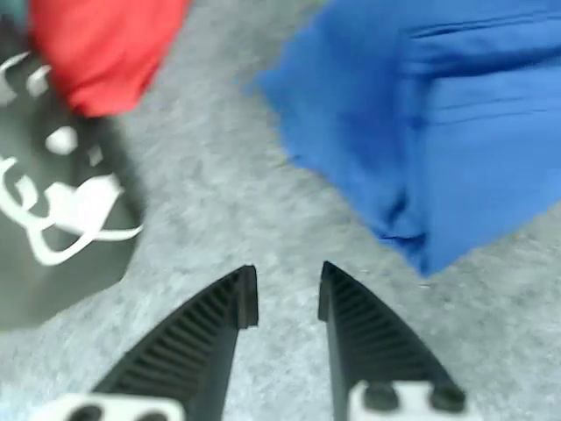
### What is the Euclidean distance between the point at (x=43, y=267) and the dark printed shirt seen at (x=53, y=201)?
roughly 2.9 cm

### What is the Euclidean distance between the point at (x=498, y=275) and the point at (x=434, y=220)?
roughly 5.8 cm

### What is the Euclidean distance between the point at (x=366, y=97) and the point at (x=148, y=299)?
roughly 15.2 cm

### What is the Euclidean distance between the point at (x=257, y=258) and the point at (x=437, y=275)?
roughly 9.4 cm

